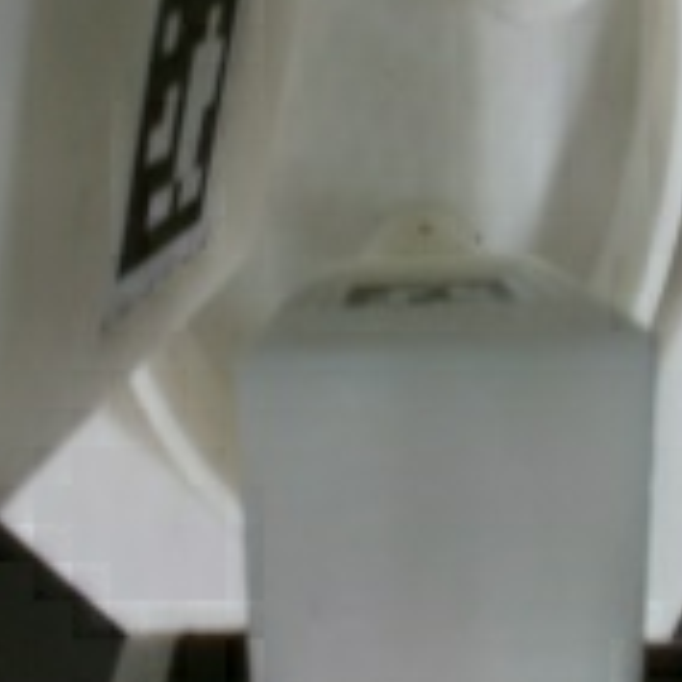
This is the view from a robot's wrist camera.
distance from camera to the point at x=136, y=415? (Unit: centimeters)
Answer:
13.6 centimeters.
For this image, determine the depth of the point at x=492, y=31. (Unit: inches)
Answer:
5.4 inches or so.
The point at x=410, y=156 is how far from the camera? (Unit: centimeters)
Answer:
Around 14.2 centimeters.
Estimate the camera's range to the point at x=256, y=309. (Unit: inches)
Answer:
Approximately 5.8 inches.
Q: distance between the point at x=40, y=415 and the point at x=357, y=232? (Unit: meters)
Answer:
Somewhere around 0.079 meters.
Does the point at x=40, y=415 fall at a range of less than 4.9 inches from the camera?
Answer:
yes
